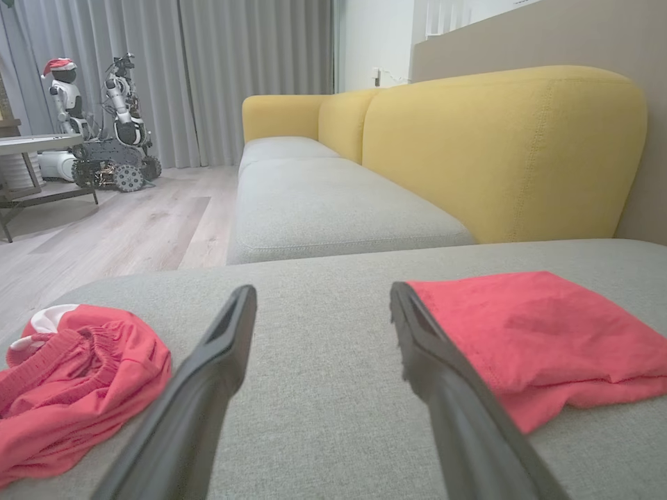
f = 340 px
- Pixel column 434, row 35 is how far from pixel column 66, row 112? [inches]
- 119.5in
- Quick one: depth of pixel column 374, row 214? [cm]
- 81.1cm
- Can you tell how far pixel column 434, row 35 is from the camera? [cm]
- 177.5cm
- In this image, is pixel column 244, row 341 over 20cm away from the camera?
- No
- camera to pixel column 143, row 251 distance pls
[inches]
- 59.1in
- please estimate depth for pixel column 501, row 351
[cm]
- 27.7cm
